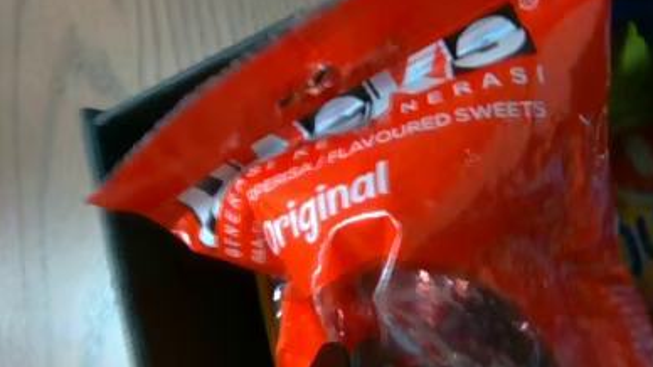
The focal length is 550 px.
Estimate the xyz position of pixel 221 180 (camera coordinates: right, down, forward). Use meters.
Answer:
(-0.023, -0.001, 0.120)

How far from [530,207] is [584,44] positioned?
35 mm

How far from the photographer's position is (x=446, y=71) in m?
0.108

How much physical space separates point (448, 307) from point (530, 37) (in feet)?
0.182

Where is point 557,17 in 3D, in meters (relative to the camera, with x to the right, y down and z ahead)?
(0.046, -0.033, 0.106)

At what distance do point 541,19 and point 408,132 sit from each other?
35 millimetres

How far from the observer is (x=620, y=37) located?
5.45 inches

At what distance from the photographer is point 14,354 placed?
25.7 cm

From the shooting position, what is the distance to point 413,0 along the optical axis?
0.108m

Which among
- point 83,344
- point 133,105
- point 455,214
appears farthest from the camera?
point 83,344

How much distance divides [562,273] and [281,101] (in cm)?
6.5

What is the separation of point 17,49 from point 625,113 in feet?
0.888

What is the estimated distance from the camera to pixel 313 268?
10.1 centimetres

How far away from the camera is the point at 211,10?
22.6 centimetres

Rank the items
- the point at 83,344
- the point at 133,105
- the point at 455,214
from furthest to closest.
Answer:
the point at 83,344 > the point at 133,105 > the point at 455,214

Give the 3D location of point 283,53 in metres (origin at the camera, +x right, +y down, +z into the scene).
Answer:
(-0.008, -0.026, 0.110)

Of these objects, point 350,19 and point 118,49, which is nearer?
point 350,19

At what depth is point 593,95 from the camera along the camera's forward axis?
109 millimetres

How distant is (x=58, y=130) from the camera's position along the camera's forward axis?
0.257 meters

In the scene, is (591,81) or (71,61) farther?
(71,61)

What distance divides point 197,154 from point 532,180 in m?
0.069

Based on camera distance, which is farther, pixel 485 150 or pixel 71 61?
pixel 71 61

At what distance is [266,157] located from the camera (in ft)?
0.383
